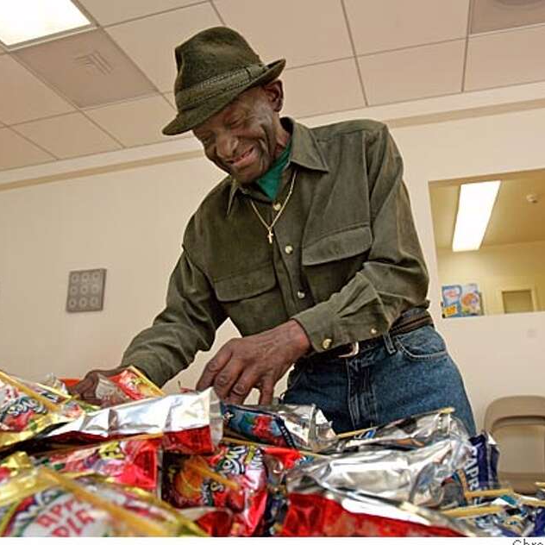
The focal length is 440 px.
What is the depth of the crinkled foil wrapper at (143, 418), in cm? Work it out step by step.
Opposite edges: (42, 438), (222, 437)
Actual size ≈ 12.0 cm
Apparent size = √((222 − 42)² + (438 − 437)²) = 180 px
Depth = focal length × actual size ÷ apparent size = 440 × 12.0 ÷ 180 = 29.3 cm
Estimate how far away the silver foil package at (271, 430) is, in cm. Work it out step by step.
Opposite edges: (224, 424), (333, 429)
Actual size ≈ 9.5 cm
Apparent size = √((333 − 224)² + (429 − 424)²) = 109 px
Depth = focal length × actual size ÷ apparent size = 440 × 9.5 ÷ 109 = 38.3 cm
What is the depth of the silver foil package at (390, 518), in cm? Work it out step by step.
Opposite edges: (278, 533), (481, 535)
Actual size ≈ 10.6 cm
Apparent size = √((481 − 278)² + (535 − 533)²) = 203 px
Depth = focal length × actual size ÷ apparent size = 440 × 10.6 ÷ 203 = 23.0 cm
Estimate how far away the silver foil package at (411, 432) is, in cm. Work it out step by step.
Opposite edges: (336, 444), (464, 425)
Actual size ≈ 11.0 cm
Apparent size = √((464 − 336)² + (444 − 425)²) = 129 px
Depth = focal length × actual size ÷ apparent size = 440 × 11.0 ÷ 129 = 37.5 cm
